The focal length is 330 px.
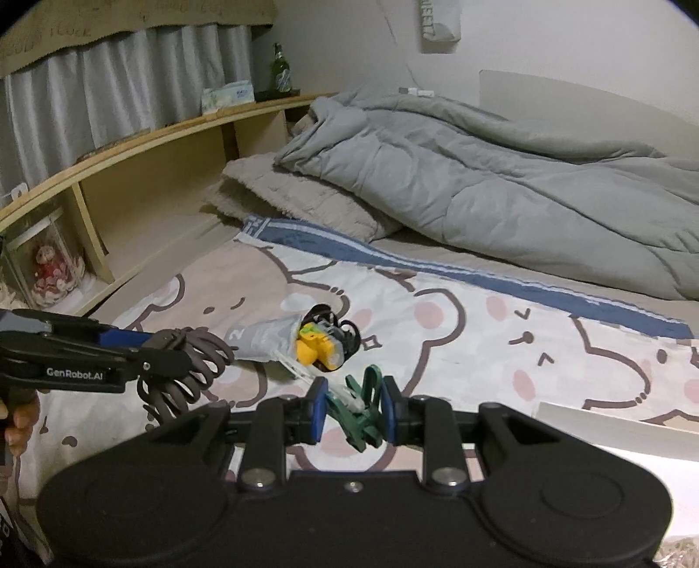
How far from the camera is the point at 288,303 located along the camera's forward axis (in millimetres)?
540

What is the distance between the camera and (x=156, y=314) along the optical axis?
1.639ft

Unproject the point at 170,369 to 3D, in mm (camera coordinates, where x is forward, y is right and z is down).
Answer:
(189, -124, 44)

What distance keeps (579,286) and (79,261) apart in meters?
1.115

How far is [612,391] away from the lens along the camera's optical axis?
32.4cm

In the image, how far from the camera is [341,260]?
0.629 meters

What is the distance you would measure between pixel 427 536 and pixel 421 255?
655mm

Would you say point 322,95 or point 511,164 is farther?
point 322,95

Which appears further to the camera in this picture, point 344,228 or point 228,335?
point 344,228

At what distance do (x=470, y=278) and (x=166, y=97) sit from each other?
110.3 cm

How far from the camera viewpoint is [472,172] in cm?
67.0

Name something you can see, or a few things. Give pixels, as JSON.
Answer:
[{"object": "green clothes peg", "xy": [365, 406]}]

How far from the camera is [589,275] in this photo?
0.520m

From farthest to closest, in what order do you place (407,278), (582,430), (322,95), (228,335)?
(322,95), (407,278), (228,335), (582,430)

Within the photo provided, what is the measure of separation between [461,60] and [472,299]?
93.0 cm

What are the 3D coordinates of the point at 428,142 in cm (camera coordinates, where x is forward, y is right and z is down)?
(71.0, 17.5, -39.1)

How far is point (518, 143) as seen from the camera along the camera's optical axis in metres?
0.725

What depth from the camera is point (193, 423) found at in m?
0.077
